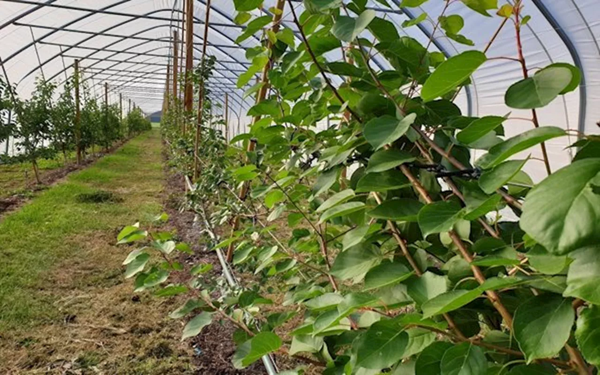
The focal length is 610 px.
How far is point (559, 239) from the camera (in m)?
1.53
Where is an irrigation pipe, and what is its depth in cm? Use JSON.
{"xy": [228, 270], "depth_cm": 422.7}
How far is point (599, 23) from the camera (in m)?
5.83
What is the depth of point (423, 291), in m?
1.80
